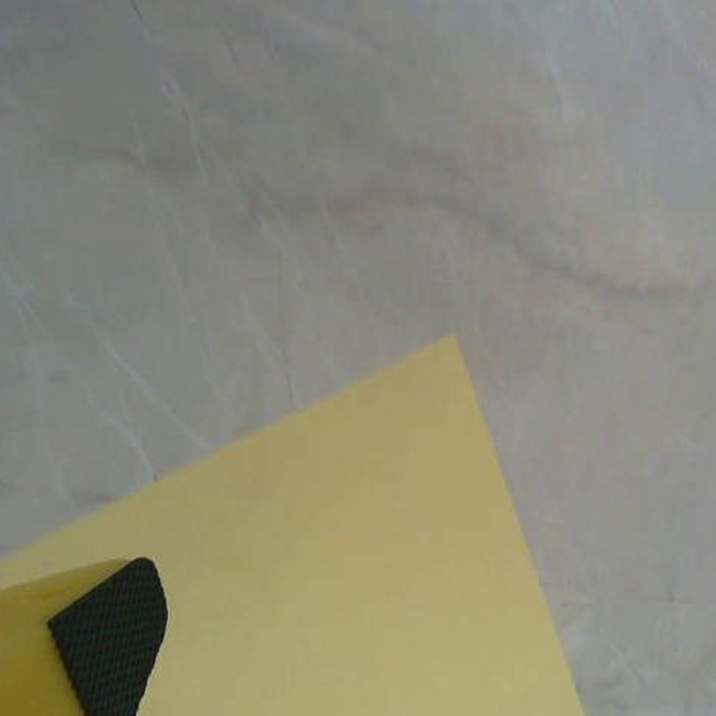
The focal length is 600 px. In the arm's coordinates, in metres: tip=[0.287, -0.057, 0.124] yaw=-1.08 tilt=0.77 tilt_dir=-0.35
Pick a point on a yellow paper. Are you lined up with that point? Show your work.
Yellow paper: at (341, 557)
Going straight down, the gripper lands at: (245, 492)
Gap right in the picture ≈ 0.032 m
Gap up in the picture ≈ -0.025 m
Picture right, in the arm's axes = (cos(yaw), sin(yaw)) = (cos(-1.08), sin(-1.08)) = (0.471, -0.882)
Picture up, in the arm's axes = (-sin(yaw), cos(yaw)) = (0.882, 0.471)
Move = gap right × picture right + gap up × picture up = 0.032 × (0.471, -0.882) + (-0.025) × (0.882, 0.471) = (-0.007, -0.040) m
New position = tip + move = (0.287, -0.057) + (-0.007, -0.040) = (0.280, -0.097) m
Length of the move = √((-0.007)² + (-0.040)²) = 0.041 m
Lined up (within 0.02 m)? 0.041 ≥ 0.02, so no
